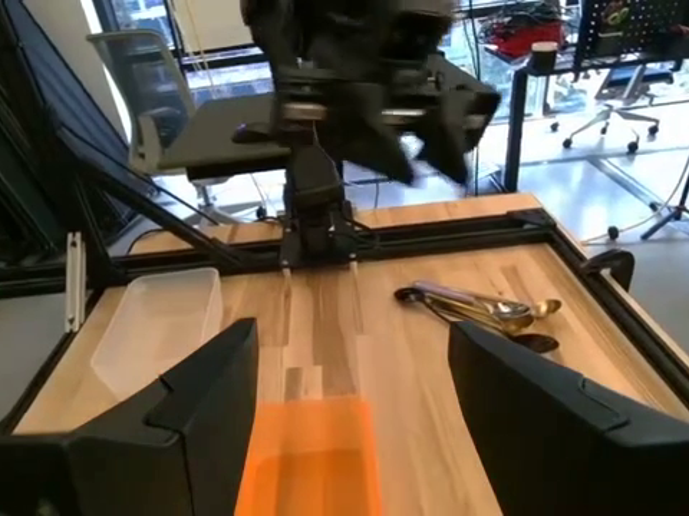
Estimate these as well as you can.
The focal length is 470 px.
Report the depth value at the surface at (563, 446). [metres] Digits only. 0.068
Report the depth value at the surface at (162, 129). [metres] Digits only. 2.216
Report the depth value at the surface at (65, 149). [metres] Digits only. 0.626
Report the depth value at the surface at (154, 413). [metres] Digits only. 0.061
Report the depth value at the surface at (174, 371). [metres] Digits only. 0.074
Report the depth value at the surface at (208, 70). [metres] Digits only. 2.978
